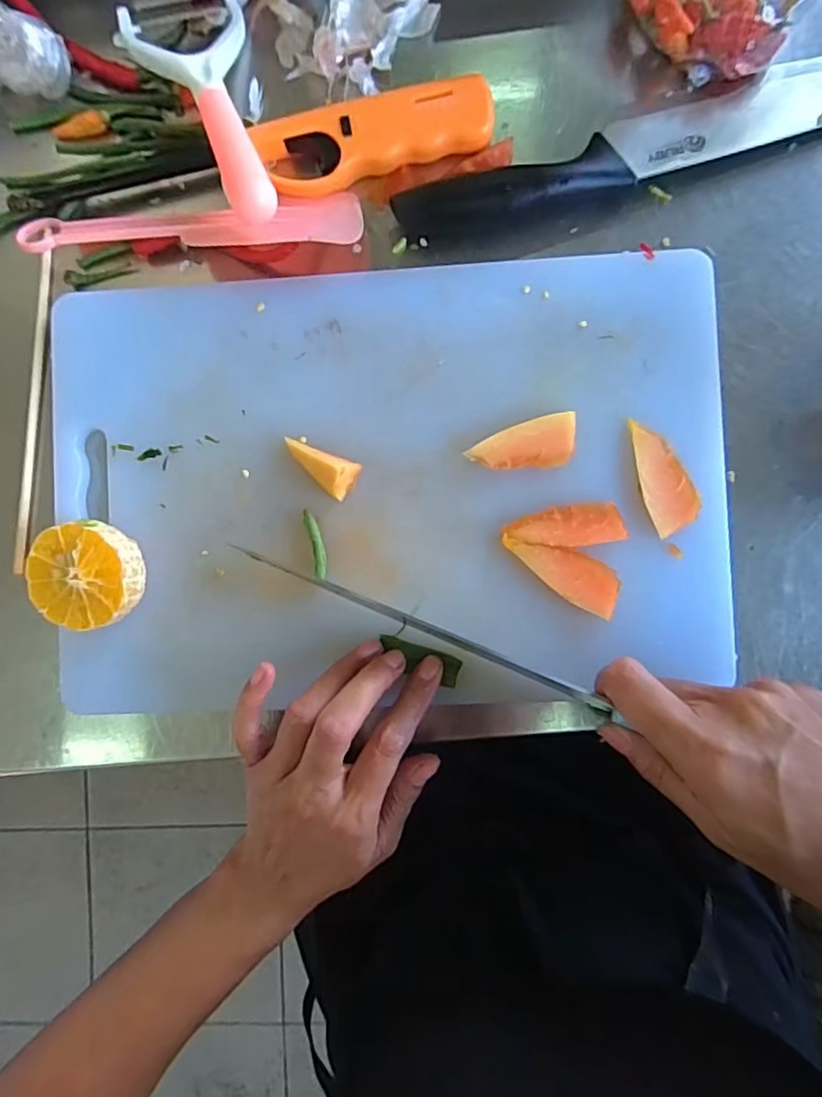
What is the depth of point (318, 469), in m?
0.280
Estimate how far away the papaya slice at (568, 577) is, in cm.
28.1
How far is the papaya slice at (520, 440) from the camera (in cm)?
28.5
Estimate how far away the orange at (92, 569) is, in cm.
28.7
